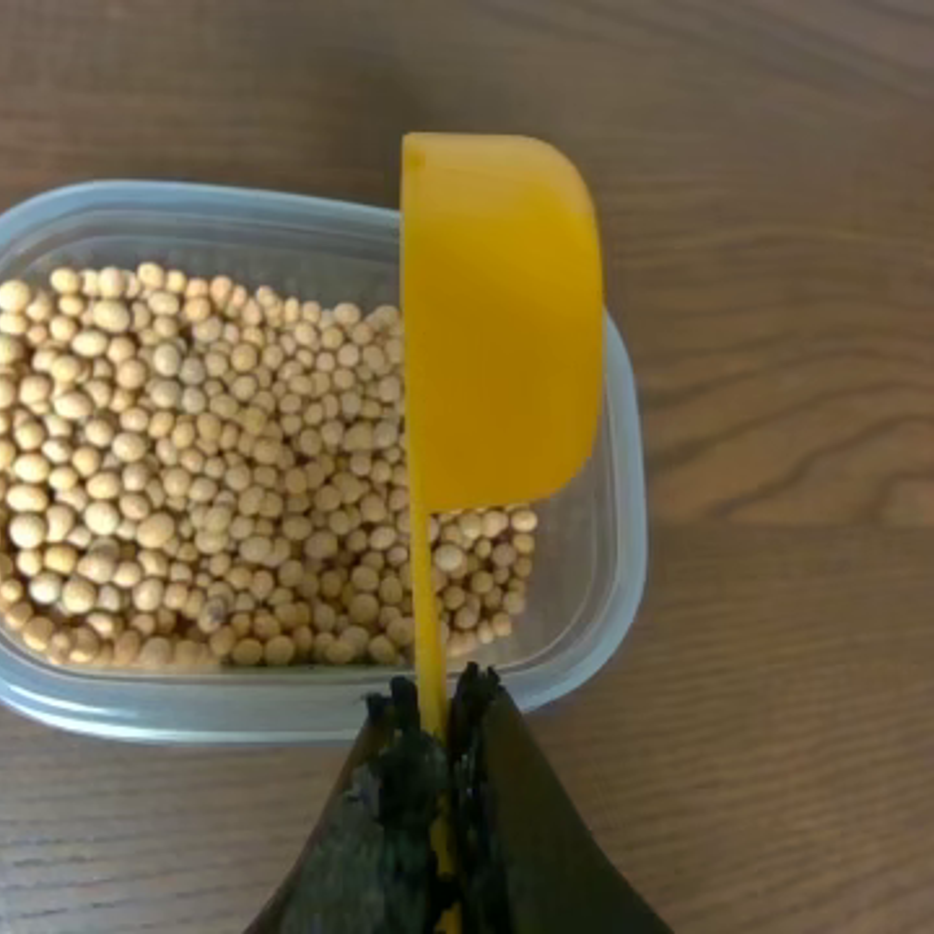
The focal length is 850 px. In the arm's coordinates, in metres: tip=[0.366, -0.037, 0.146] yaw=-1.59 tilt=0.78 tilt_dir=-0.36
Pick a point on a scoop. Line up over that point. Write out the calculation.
Scoop: pixel (538, 341)
Where the gripper would land: (415, 772)
Error right in the picture: about 0.017 m
Error up in the picture: about 0.056 m
Picture right, in the arm's axes = (cos(yaw), sin(yaw)) = (cos(-1.59), sin(-1.59)) = (-0.019, -1.000)
Picture up, in the arm's axes = (-sin(yaw), cos(yaw)) = (1.000, -0.019)
Move = error right * picture right + error up * picture up = 0.017 * (-0.019, -1.000) + 0.056 * (1.000, -0.019) = (0.056, -0.018) m
Goal = tip + move = (0.366, -0.037) + (0.056, -0.018) = (0.422, -0.055) m
Distance to move = sqrt(0.056^2 + (-0.018)^2) = 0.059 m
Lined up to begin with (within 0.02 m)? 0.059 >= 0.02, so no
